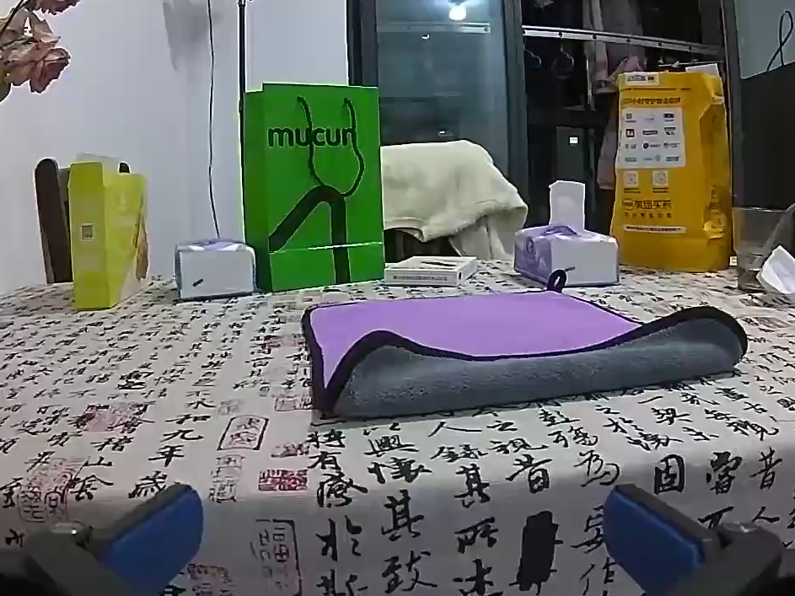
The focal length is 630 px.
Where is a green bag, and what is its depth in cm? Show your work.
Position in the image: (312, 140)
Edges: (243, 188), (380, 183)
Apparent span = √((380 − 243)² + (188 − 183)²) = 137 px
Real span ≈ 18.5 cm
Depth = focal length × real span ÷ apparent span = 630 × 18.5 ÷ 137 = 85.1 cm
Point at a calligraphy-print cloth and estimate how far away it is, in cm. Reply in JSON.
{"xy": [410, 539], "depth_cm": 26.8}
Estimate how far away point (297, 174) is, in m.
0.779
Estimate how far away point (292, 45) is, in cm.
207.1
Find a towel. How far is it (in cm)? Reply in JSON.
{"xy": [443, 190], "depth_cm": 170.5}
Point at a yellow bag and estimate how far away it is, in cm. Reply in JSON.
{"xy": [672, 167], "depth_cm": 86.0}
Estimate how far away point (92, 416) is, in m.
0.352
